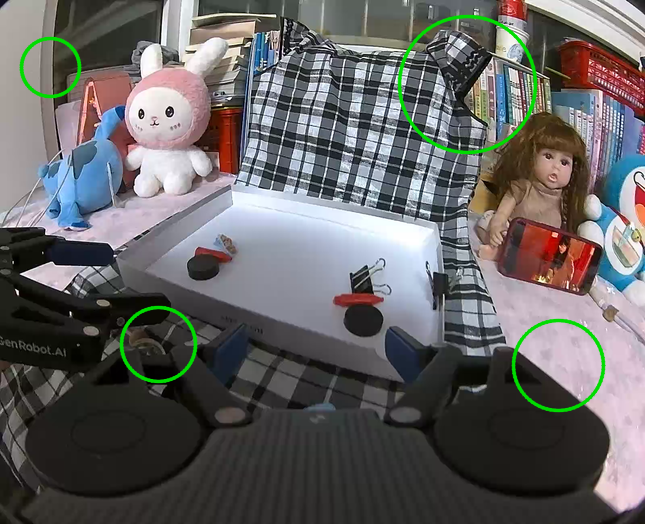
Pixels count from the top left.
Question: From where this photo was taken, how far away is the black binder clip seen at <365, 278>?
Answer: 0.287 m.

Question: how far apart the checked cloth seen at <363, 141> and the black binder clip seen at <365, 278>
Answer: 0.267 m.

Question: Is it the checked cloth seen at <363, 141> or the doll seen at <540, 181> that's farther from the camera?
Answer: The checked cloth.

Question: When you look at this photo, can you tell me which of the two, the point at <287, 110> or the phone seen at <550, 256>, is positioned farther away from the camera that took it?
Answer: The point at <287, 110>.

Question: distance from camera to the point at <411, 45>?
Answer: 0.606 m.

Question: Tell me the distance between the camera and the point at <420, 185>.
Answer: 0.445 m.

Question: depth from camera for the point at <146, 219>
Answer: 0.397 m.

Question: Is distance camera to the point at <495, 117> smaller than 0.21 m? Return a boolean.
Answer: False

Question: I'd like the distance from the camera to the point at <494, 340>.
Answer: 0.232 m.

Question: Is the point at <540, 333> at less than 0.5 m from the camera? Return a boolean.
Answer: True

